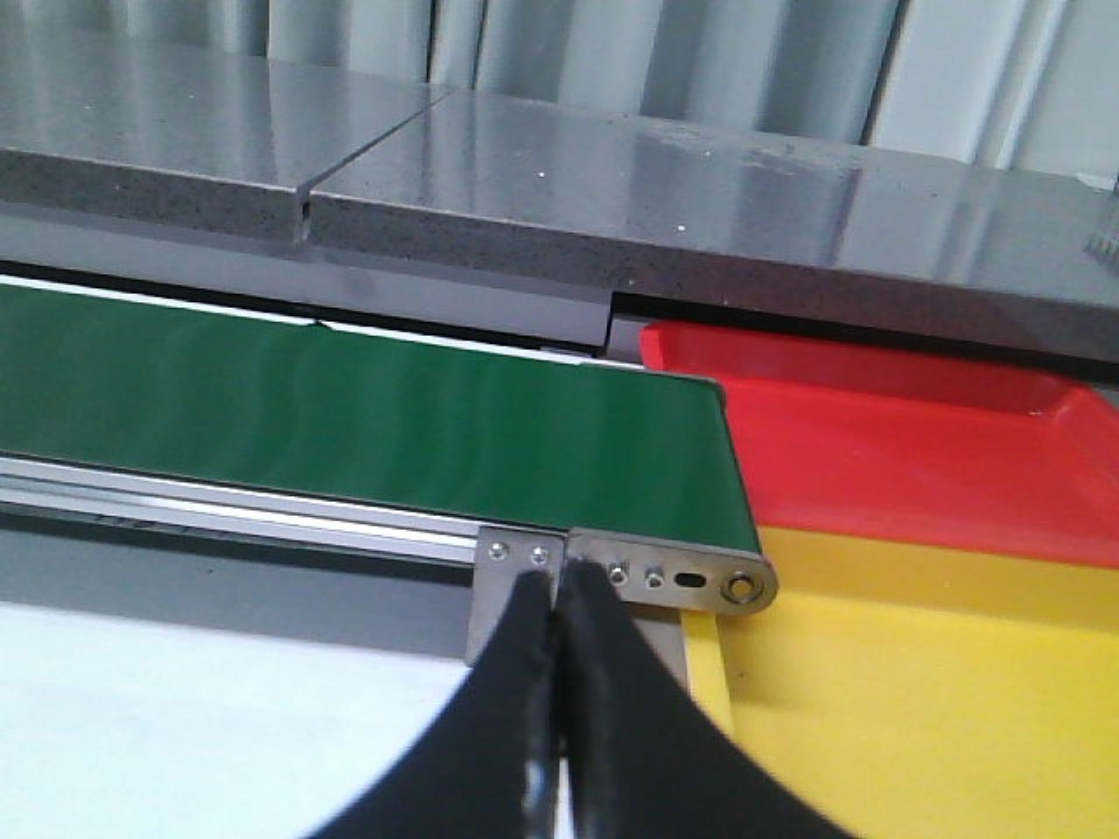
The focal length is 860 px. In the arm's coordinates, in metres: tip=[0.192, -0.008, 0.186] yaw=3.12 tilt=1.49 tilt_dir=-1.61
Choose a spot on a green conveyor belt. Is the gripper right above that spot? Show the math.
Green conveyor belt: at (111, 383)
Spot straight below the gripper: below the picture
Error right in the picture ~ -0.187 m
Error up in the picture ~ 0.252 m
Picture right, in the arm's axes = (cos(yaw), sin(yaw)) = (cos(3.12), sin(3.12)) = (-1.000, 0.022)
Picture up, in the arm's axes = (-sin(yaw), cos(yaw)) = (-0.022, -1.000)
Move = error right * picture right + error up * picture up = -0.187 * (-1.000, 0.022) + 0.252 * (-0.022, -1.000) = (0.181, -0.256) m
Target = tip + move = (0.192, -0.008) + (0.181, -0.256) = (0.373, -0.264) m
Length of the move = sqrt(0.181**2 + (-0.256)**2) = 0.314 m
Lined up (within 0.02 m)? 0.314 >= 0.02, so no
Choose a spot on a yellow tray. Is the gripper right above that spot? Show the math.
Yellow tray: at (927, 691)
Spot straight below the gripper: below the picture
Error right in the picture ~ 0.172 m
Error up in the picture ~ 0.187 m
Picture right, in the arm's axes = (cos(yaw), sin(yaw)) = (cos(3.12), sin(3.12)) = (-1.000, 0.022)
Picture up, in the arm's axes = (-sin(yaw), cos(yaw)) = (-0.022, -1.000)
Move = error right * picture right + error up * picture up = 0.172 * (-1.000, 0.022) + 0.187 * (-0.022, -1.000) = (-0.176, -0.183) m
Target = tip + move = (0.192, -0.008) + (-0.176, -0.183) = (0.016, -0.191) m
Length of the move = sqrt((-0.176)**2 + (-0.183)**2) = 0.254 m
Lined up (within 0.02 m)? 0.254 >= 0.02, so no
